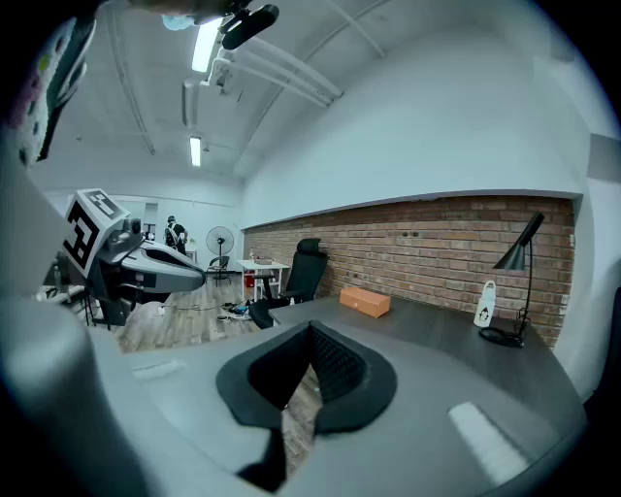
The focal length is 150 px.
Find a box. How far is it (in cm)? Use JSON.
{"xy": [366, 303], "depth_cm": 70.5}
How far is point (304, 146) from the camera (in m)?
1.70
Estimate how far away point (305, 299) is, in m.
1.37
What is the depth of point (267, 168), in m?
2.65
